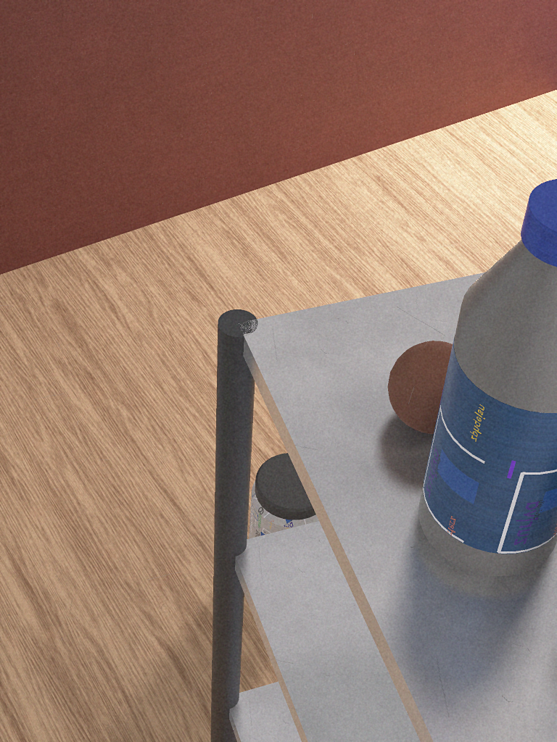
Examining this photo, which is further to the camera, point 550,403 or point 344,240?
point 344,240

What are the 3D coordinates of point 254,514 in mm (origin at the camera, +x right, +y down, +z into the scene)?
(-21, 126, 1063)

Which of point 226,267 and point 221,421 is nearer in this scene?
point 221,421

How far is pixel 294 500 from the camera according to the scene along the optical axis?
103.6 centimetres

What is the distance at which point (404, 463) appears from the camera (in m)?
0.51

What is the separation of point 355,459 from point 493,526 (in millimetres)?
80

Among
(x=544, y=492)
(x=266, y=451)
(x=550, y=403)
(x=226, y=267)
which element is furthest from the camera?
(x=226, y=267)

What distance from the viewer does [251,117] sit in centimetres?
143.2

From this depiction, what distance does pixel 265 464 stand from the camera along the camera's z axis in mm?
1062

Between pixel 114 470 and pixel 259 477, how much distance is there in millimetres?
200

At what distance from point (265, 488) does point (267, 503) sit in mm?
15

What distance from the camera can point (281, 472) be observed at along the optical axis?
1.06 metres

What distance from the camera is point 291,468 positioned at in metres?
1.06

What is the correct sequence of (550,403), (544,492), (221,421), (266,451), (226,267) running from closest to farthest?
(550,403), (544,492), (221,421), (266,451), (226,267)

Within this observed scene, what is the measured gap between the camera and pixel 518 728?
43.0 cm

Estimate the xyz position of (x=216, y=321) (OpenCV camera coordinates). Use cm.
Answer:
(-6.9, -5.5, 134.5)

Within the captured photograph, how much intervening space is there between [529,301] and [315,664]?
314mm

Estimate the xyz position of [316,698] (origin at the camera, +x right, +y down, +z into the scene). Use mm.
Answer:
(20, 169, 628)

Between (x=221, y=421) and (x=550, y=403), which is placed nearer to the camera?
(x=550, y=403)

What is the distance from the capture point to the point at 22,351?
129.8 centimetres

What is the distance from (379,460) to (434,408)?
0.03 meters

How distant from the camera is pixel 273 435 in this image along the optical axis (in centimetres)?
123.2
